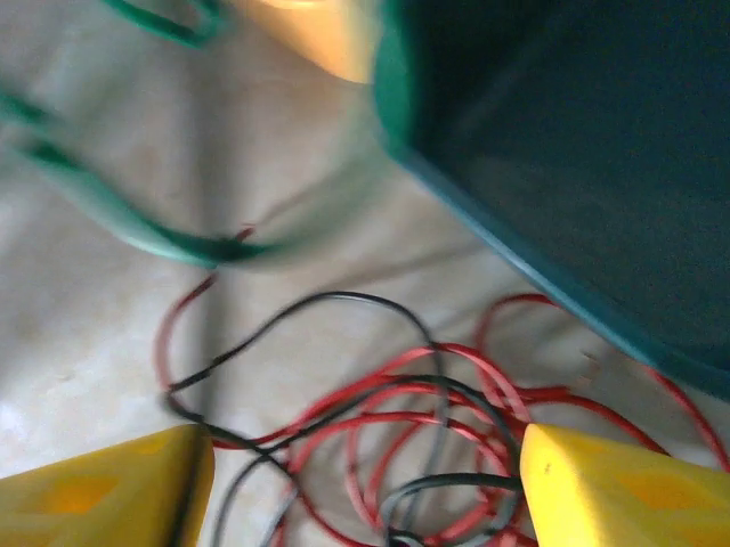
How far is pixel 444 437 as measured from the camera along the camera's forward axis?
0.164 meters

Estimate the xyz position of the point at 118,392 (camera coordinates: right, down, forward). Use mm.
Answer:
(-119, 55, 213)

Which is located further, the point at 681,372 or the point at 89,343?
the point at 89,343

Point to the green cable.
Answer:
(114,217)

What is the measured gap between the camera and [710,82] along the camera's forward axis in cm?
16.4

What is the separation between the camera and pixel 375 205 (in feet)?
0.646

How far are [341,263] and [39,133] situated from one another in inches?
9.11

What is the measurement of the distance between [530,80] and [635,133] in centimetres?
4.7

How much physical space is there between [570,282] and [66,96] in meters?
0.320

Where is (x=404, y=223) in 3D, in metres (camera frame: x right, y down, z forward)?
(0.017, -0.023, 0.191)

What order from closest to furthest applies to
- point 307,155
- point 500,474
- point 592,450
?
point 592,450 < point 500,474 < point 307,155

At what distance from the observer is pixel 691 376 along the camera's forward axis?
9.3 cm

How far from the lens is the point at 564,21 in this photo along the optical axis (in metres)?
0.186

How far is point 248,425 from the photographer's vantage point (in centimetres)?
18.9

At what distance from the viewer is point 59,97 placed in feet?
0.933

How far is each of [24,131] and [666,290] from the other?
36.3cm

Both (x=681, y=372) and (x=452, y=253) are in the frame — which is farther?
(x=452, y=253)

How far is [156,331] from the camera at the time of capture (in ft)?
0.708
